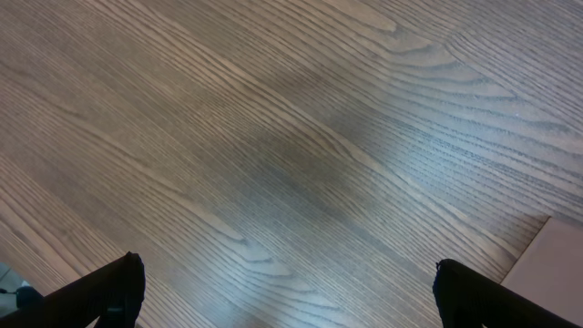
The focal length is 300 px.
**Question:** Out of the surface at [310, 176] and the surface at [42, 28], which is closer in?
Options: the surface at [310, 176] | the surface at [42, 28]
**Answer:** the surface at [310, 176]

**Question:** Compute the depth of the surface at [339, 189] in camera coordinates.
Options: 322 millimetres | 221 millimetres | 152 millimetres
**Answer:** 322 millimetres

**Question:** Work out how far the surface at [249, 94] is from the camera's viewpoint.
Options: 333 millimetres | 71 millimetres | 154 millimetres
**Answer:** 333 millimetres

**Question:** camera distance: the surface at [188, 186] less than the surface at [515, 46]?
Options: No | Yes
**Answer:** No

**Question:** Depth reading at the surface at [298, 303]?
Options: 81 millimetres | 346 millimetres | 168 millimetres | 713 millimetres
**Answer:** 346 millimetres

